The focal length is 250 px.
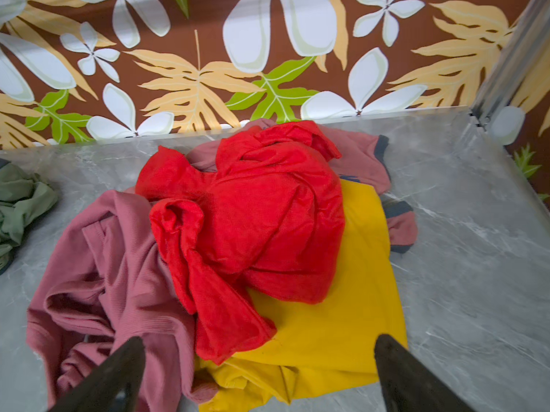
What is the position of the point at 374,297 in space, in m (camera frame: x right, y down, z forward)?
(0.105, 0.092, 0.271)

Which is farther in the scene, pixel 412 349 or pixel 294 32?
pixel 294 32

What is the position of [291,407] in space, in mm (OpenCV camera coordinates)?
(16, 190, 246)

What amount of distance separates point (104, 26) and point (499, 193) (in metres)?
0.662

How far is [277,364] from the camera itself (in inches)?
9.61

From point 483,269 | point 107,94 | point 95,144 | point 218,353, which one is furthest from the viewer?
point 95,144

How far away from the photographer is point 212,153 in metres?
0.425

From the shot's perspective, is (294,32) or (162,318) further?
(294,32)

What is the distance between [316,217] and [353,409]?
182mm

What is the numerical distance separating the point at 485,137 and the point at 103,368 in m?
0.557

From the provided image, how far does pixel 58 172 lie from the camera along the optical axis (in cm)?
49.8

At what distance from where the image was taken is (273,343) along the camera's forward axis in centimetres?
24.7

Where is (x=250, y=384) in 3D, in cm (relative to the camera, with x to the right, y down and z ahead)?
(-2.6, 17.4, 25.1)

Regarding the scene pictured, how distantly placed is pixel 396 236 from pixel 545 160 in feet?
0.953

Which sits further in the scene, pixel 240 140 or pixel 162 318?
pixel 240 140

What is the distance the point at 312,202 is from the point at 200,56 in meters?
0.345

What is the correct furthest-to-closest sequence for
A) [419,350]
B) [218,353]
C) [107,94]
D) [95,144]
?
[95,144], [107,94], [419,350], [218,353]

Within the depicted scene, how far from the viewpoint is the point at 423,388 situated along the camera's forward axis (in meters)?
0.071

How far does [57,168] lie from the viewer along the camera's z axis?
1.656 ft

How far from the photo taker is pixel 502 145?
480 mm

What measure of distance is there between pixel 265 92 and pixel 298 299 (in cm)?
38.4

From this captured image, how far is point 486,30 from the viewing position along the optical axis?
1.342ft

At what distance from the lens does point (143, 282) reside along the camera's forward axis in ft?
0.781
